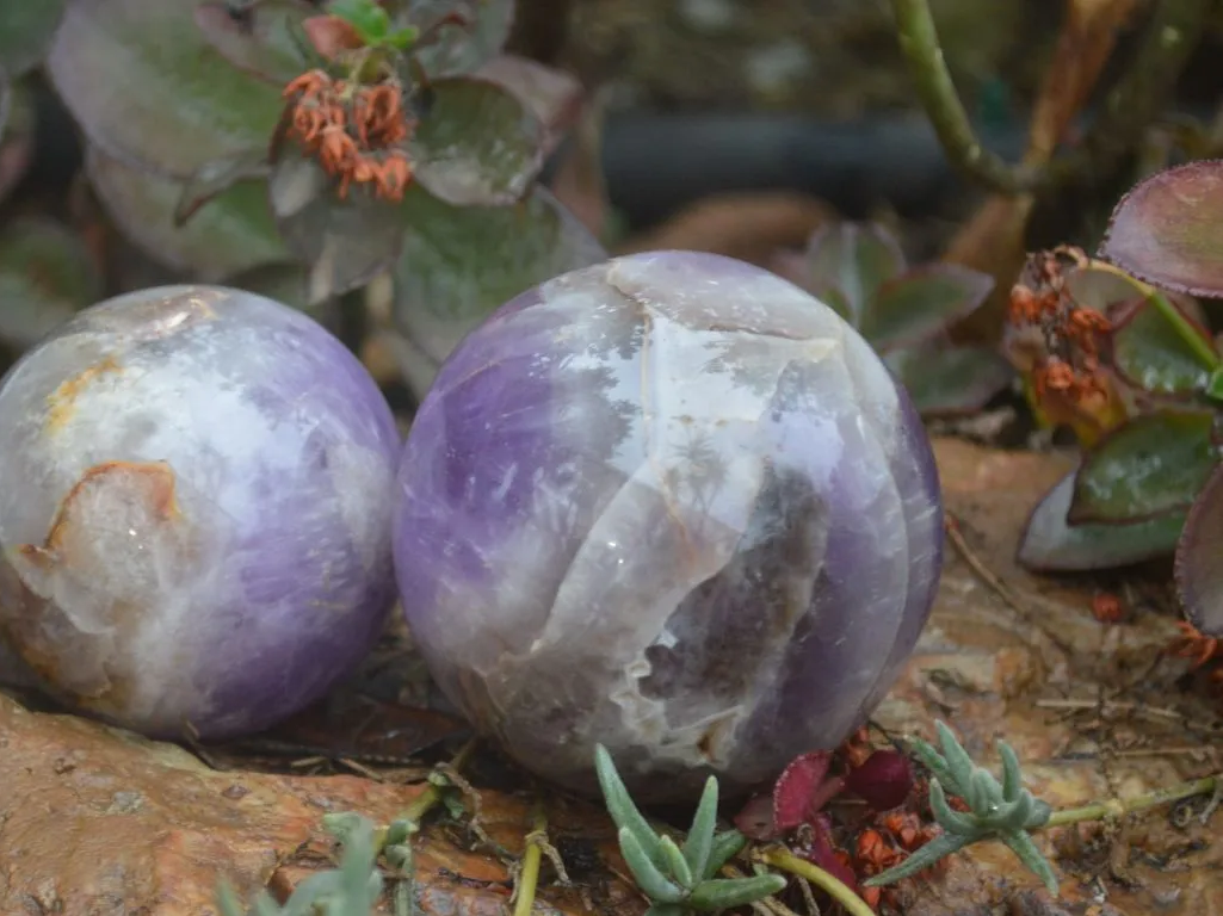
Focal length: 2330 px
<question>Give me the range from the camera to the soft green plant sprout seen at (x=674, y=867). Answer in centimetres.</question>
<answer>Depth: 26.1 centimetres.</answer>
